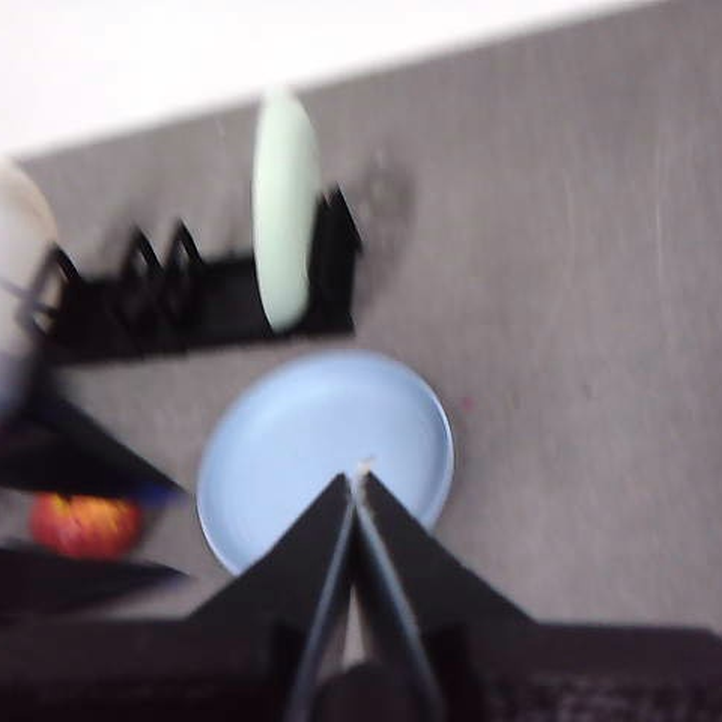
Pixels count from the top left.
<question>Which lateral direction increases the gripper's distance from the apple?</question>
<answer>right</answer>
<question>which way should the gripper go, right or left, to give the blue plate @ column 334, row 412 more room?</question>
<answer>right</answer>
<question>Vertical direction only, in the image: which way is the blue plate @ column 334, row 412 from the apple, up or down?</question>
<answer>up</answer>
